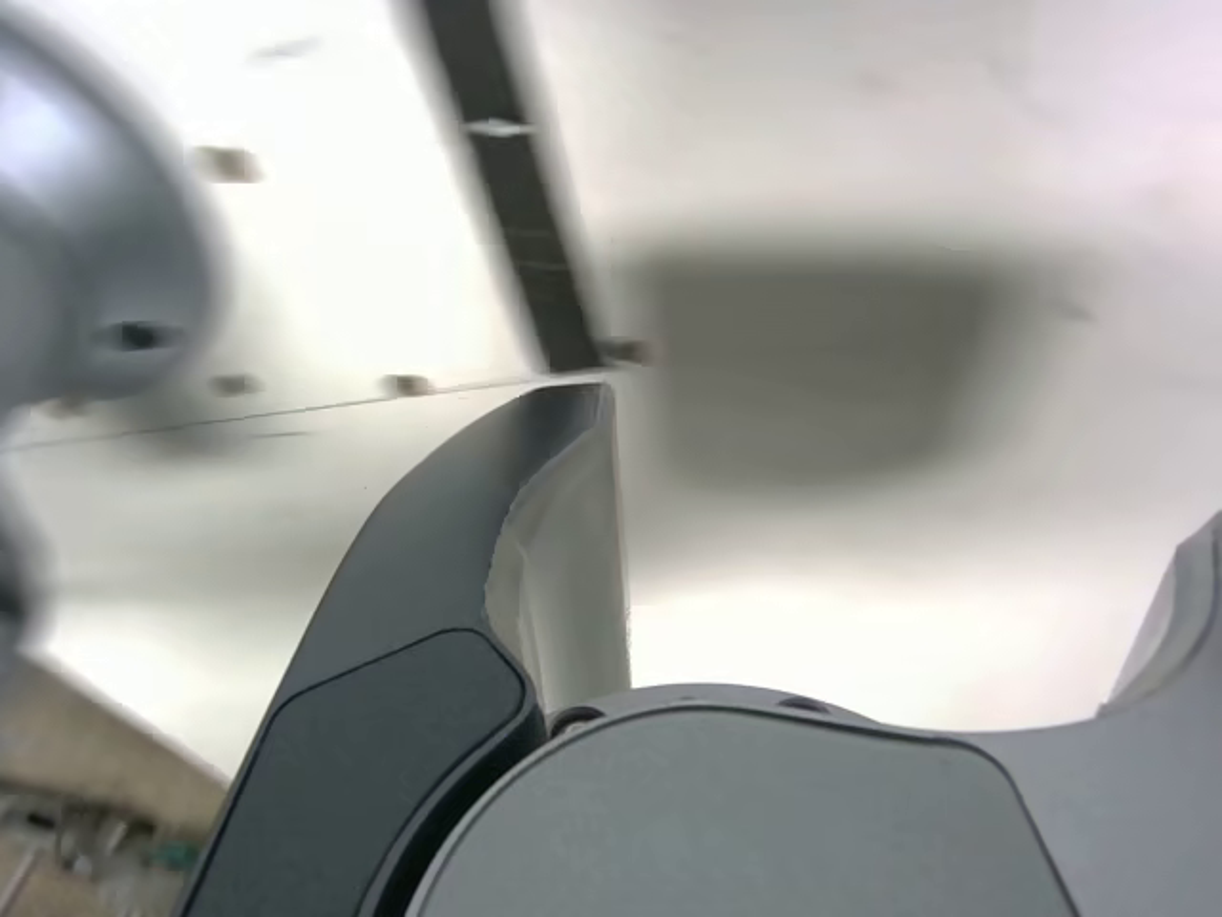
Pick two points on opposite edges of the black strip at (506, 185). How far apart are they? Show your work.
True size: about 1.4 cm
Edges: (485, 193), (543, 173)
Size in pixels = sqrt((543 - 485)^2 + (193 - 173)^2) = 61 px
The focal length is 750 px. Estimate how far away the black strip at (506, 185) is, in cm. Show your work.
Depth = focal length * true size / size in pixels = 750 * 1.4 / 61 = 17.2 cm
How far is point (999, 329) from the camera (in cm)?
18.8
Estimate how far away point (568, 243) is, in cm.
17.6
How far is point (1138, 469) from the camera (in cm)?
22.1
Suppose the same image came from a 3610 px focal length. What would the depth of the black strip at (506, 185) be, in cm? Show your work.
Depth = focal length * true size / size in pixels = 3610 * 1.4 / 61 = 82.9 cm
